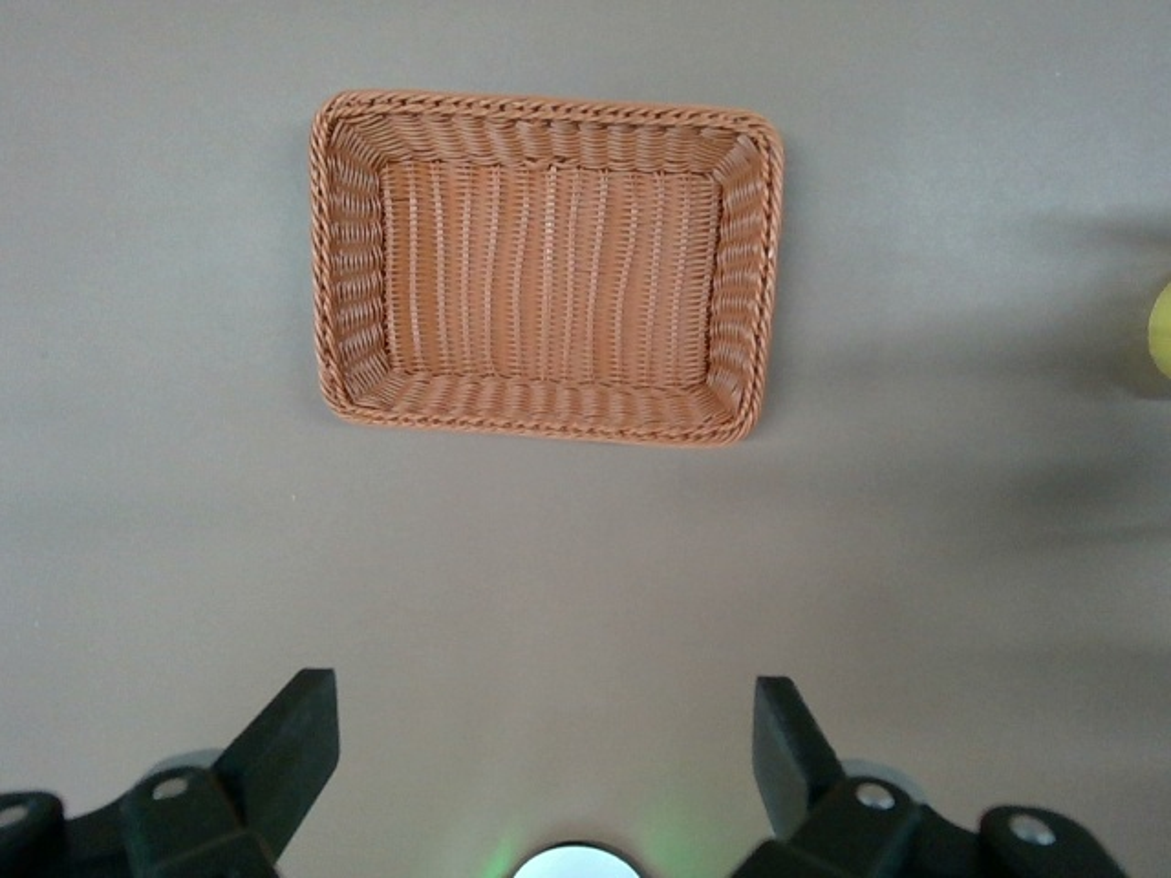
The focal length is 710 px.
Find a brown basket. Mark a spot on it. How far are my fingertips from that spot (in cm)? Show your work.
Where the fingertips would meet: pixel (546, 714), depth: about 16.4 cm
Brown basket: pixel (546, 114), depth: about 50.5 cm
Ahead = object depth - fingertip depth = 50.5 - 16.4 = 34.1 cm
Right of the fingertips: about -2.2 cm
Down from the fingertips: about -30.0 cm
Total distance = sqrt(ahead^2 + right^2 + down^2) = sqrt(34.1^2 + (-2.2)^2 + (-30.0)^2) = 45.5 cm
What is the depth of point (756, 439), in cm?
61.7
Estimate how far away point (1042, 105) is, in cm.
55.1
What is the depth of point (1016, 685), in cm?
65.9
